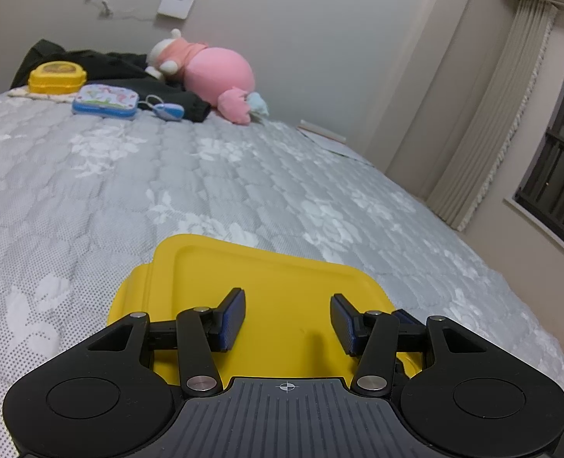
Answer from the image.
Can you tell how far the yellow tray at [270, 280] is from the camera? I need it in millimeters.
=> It's about 181 mm away.
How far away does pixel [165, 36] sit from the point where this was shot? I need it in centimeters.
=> 93.0 cm from the camera.
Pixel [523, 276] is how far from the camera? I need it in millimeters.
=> 1209 mm, roughly.
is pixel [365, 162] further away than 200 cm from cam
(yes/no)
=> no
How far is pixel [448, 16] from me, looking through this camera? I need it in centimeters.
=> 116.2 cm or so.
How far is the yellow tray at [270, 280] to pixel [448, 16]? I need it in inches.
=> About 75.3 in.
